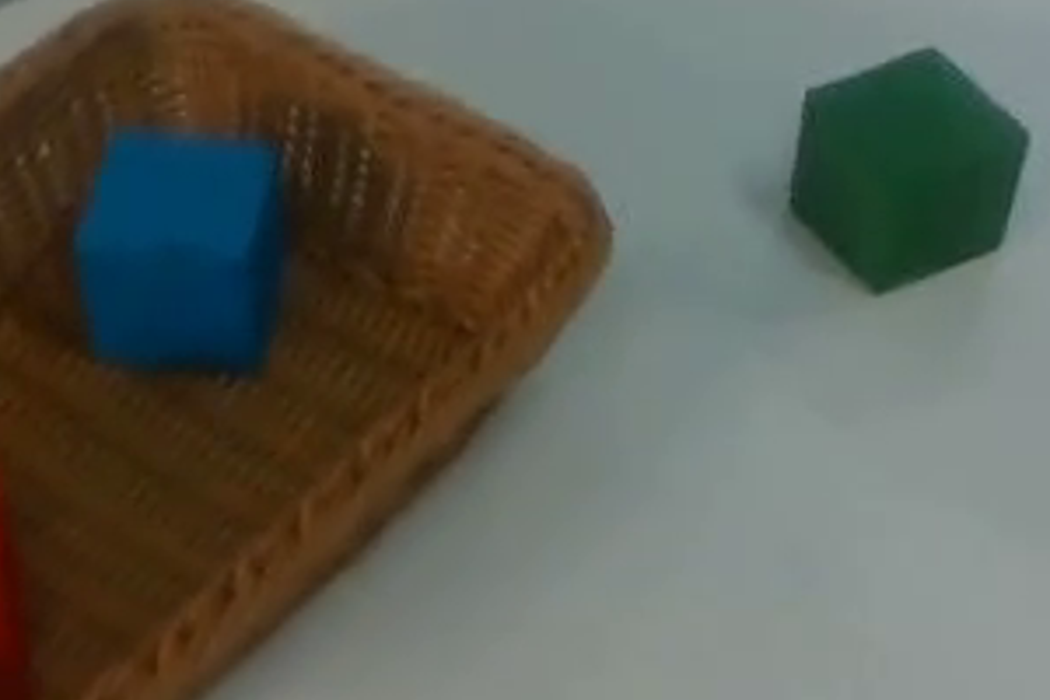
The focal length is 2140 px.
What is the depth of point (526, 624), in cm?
57.9
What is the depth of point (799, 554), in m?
0.59
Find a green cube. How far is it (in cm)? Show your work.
Pixel: (908, 155)
Opposite edges: (796, 209), (1024, 127)
Span in pixels = √((1024 - 796)² + (209 - 127)²) = 242 px
True span ≈ 7.4 cm
Depth = focal length × true span / span in pixels = 2140 × 7.4 / 242 = 65.4 cm
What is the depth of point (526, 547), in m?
0.60
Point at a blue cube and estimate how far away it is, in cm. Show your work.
Pixel: (176, 243)
Opposite edges: (173, 370), (183, 136)
Span in pixels = √((183 - 173)² + (370 - 136)²) = 234 px
True span ≈ 6.8 cm
Depth = focal length × true span / span in pixels = 2140 × 6.8 / 234 = 62.2 cm
